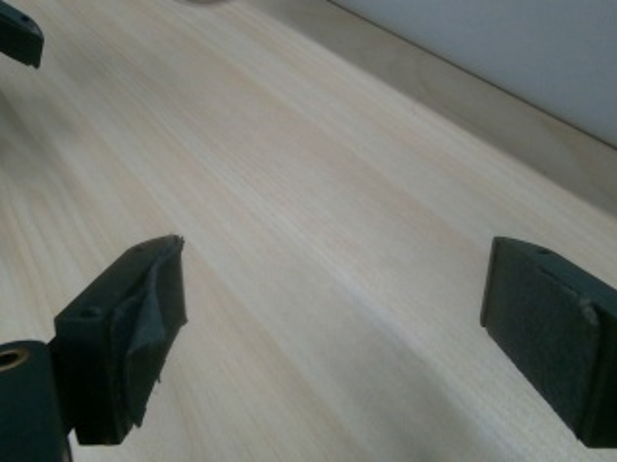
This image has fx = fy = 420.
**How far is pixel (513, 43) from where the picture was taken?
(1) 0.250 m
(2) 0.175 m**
(2)

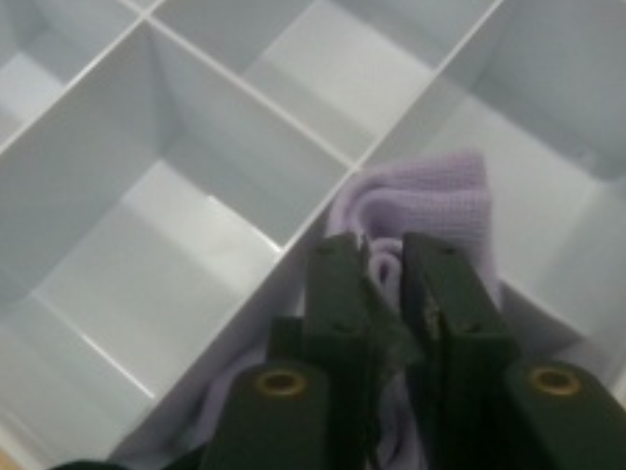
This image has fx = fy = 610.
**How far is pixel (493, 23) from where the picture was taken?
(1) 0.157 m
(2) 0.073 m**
(1)

